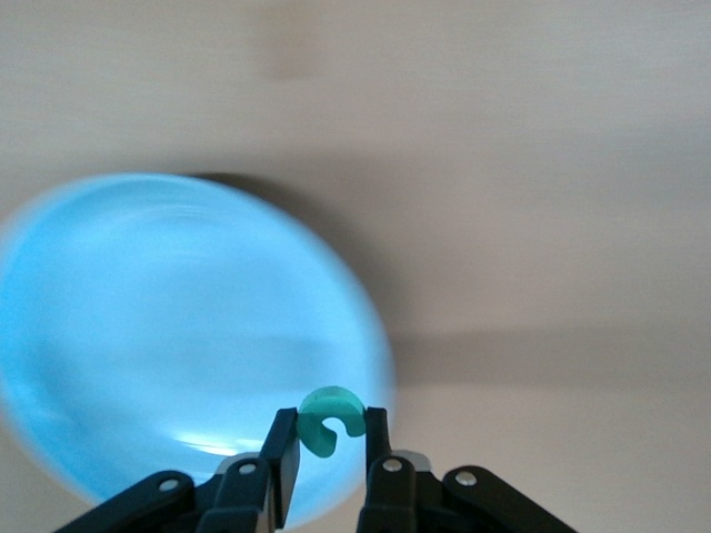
**Which has the larger distance to the camera, the point at <51, 512> or the point at <232, 384>?**
The point at <51, 512>.

**Could you check if the point at <100, 230> is closer to the camera than 0.1m?**
No.

**Ranking the point at <627, 380> and the point at <552, 78> by distance from the camera, which comes out farther?**
The point at <627, 380>.

**Along the viewing direction, how far away is the point at <106, 37>?**
Around 0.185m.

